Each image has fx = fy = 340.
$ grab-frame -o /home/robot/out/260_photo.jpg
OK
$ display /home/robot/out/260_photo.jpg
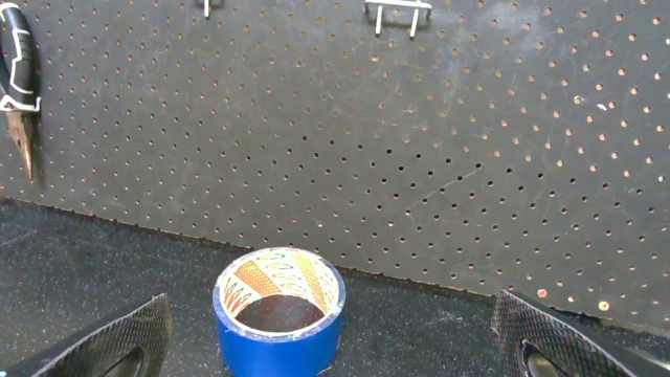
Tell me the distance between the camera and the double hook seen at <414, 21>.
28.4 cm
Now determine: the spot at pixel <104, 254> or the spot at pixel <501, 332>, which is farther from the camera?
The spot at pixel <104, 254>
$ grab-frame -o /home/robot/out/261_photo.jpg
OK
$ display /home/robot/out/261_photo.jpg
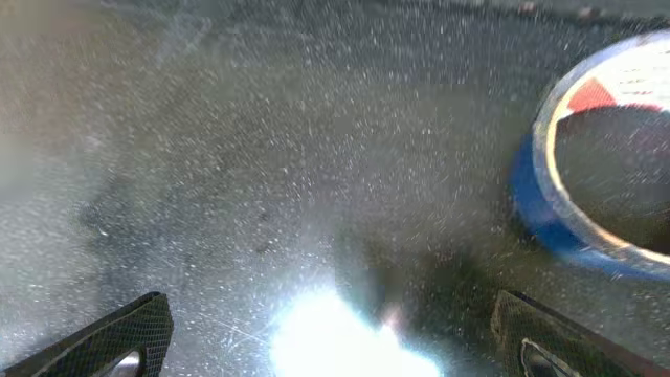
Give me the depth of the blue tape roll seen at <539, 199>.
12.9 cm
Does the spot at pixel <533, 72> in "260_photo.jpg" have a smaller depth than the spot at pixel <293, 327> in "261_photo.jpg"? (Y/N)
N
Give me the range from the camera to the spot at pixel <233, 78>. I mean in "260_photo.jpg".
31.9 cm
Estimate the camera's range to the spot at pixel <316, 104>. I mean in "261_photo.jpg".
21.7 cm
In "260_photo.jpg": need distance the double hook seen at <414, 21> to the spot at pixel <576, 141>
16.9 cm
